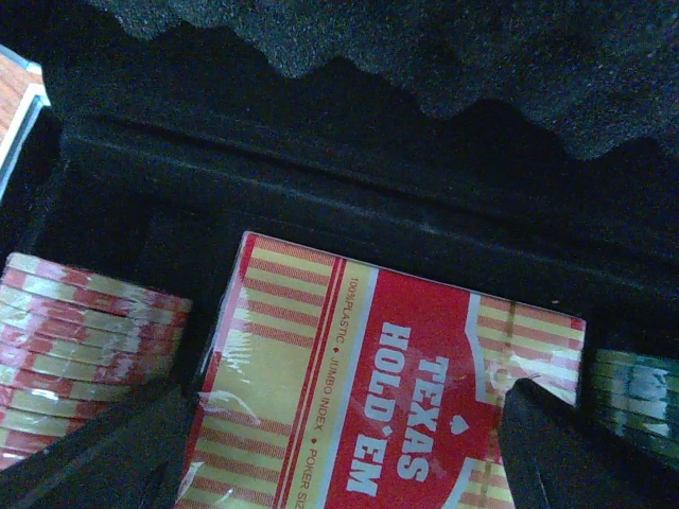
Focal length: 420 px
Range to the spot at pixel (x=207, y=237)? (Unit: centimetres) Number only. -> 10.7
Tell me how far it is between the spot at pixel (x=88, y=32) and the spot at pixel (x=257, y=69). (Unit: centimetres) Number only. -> 3.7
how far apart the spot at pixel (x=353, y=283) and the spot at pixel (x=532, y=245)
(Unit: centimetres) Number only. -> 4.2
